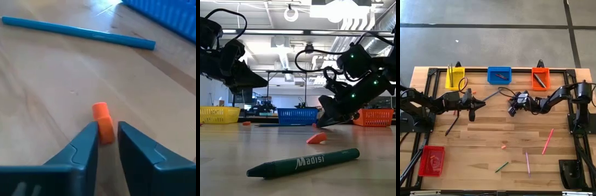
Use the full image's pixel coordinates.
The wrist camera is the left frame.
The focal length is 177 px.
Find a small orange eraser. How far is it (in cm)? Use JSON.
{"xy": [103, 121], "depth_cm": 10.4}
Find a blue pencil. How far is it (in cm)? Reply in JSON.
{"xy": [78, 31], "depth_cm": 16.7}
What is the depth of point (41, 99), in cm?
12.8
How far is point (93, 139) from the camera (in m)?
0.079
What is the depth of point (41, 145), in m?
0.107
